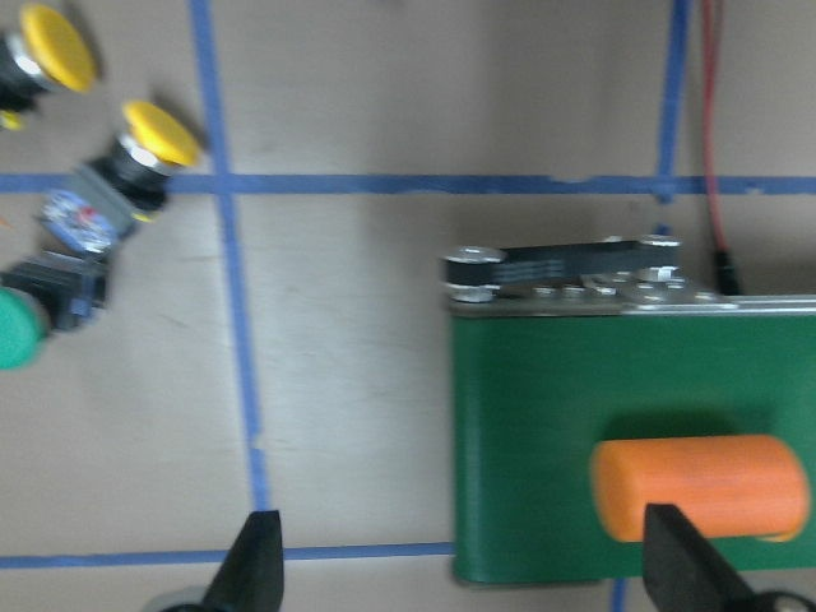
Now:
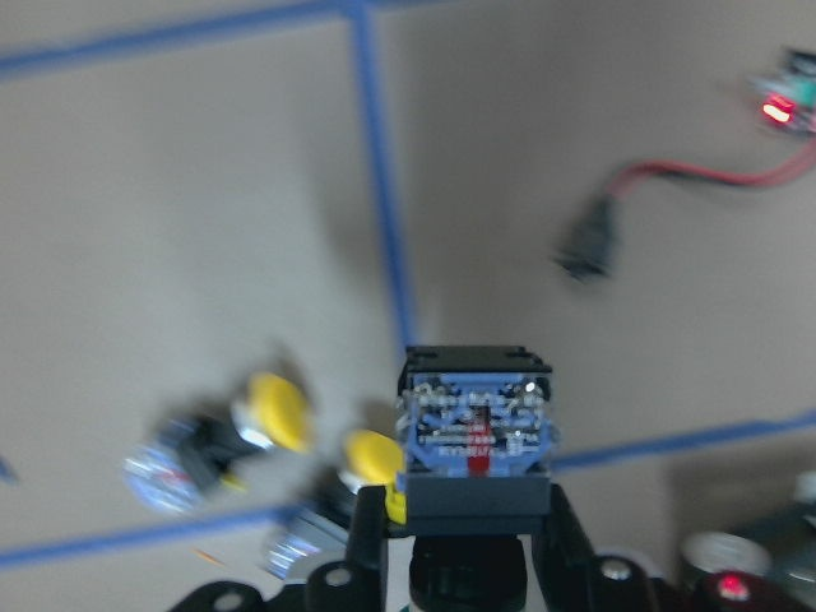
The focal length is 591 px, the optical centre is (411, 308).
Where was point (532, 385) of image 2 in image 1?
out of view
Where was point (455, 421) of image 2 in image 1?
out of view
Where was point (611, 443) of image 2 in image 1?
[399, 165]
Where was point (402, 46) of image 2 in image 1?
out of view
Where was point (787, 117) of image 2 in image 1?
out of view
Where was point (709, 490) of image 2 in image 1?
[491, 235]
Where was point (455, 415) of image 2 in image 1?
out of view
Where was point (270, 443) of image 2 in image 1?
[40, 70]
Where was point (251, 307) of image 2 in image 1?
out of view
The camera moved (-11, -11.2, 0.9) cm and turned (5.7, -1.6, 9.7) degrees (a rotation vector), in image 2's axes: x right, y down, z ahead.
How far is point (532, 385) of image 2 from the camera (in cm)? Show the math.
Same point in image 1: out of view, so can't triangulate
Depth by eye ≈ 13.2 cm
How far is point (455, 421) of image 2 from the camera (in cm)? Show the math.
Same point in image 1: out of view, so can't triangulate
Depth by eye ≈ 13.1 cm
